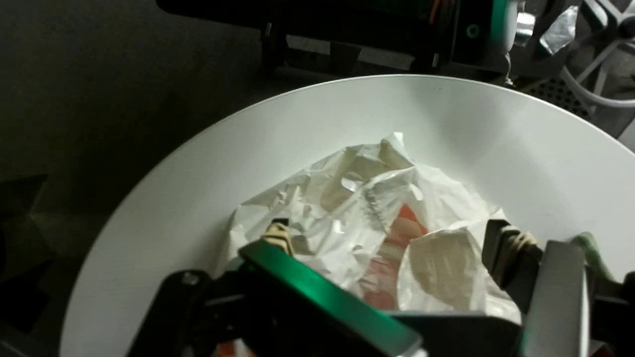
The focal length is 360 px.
what's the real distance the spot at pixel 380,148 to the spot at pixel 64,186
[m]
I'd say 1.98 meters.

In this picture, how far from the camera is the spot at pixel 187,225? [m]
Close to 0.48 meters.

what is distance of the spot at pixel 121,130 to the camera
[m]
Looks like 1.75 meters.

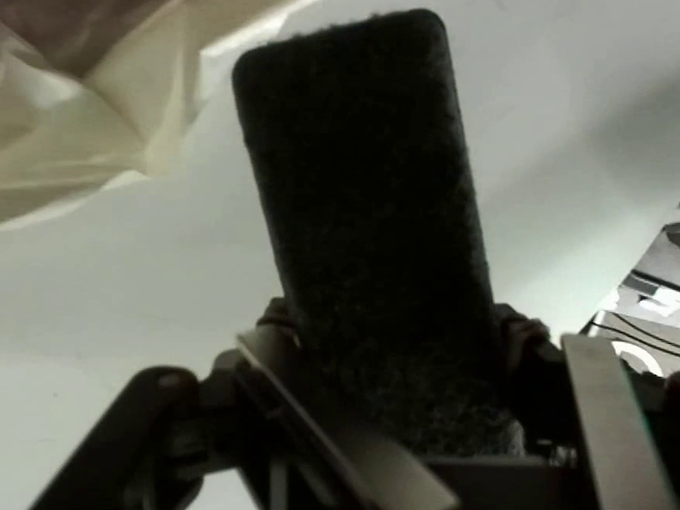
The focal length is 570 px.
what's the real distance the spot at pixel 605,113 to the spot at pixel 577,177
[m]
I'd say 0.04 meters.

In this picture, how far from the camera is the spot at pixel 188,485? [m]
Close to 0.11 meters.

what is distance of the spot at pixel 419,213 to the camera
[m]
Looks like 0.14 meters.

